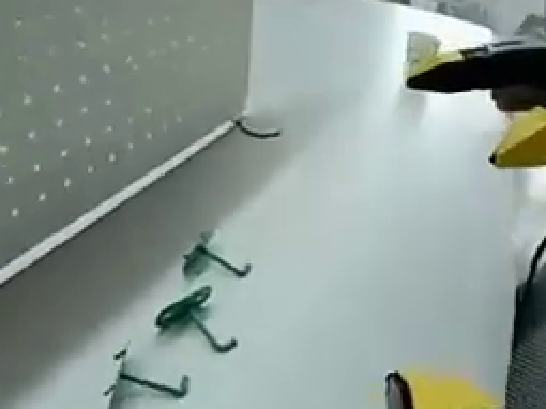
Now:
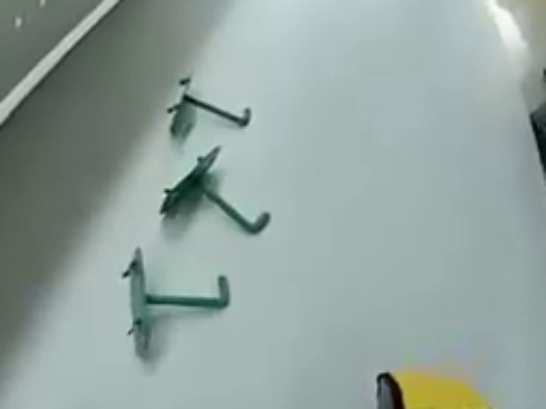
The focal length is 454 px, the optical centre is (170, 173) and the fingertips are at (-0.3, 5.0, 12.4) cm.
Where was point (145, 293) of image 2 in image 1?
[122, 372]
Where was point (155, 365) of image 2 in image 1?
out of view
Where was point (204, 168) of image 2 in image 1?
[197, 300]
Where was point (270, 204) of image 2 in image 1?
[244, 334]
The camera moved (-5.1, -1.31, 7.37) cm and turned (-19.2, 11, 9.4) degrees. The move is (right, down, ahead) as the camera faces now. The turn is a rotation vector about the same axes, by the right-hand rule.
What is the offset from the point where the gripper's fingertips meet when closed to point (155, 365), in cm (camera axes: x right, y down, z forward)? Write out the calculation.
Match in image 1: out of view, so can't triangulate
Depth ~ 17.3 cm
Right of the camera ~ -0.6 cm
Down from the camera ~ 7.8 cm
From the fingertips = (right, down, depth) - fingertips = (-0.6, 7.8, 17.3) - (-0.3, 5.0, 12.4) = (-0.3, 2.8, 4.9) cm
Between the fingers? no
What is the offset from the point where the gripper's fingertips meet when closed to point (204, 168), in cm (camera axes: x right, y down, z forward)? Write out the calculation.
Match in image 1: (197, 300)
Lens distortion: small
Without the rotation = (197, 300) rotated by (19.2, -11, -9.4) degrees = (117, 146)
Disparity in x = 117 - 204 = -87 px
Pixels from centre = 117 - 170 = -53 px
Depth = (focal length * move right - pixels from centre * move ahead) / disparity = (454 * (-5.1) - (-53) * 7.37) / (-87) = (-2315.4 - (-390.61)) / (-87) = -1924.79 / (-87) = 22.1 cm
Right of the camera = (x - centre x) * depth / focal length = (204 - 170) * 22.1 / 454 = 1.7 cm
Down from the camera = (y - centre y) * depth / focal length = (168 - 173) * 22.1 / 454 = -0.2 cm
From the fingertips = (right, down, depth) - fingertips = (1.7, -0.2, 22.1) - (-0.3, 5.0, 12.4) = (2.0, -5.2, 9.7) cm
Between the fingers? no
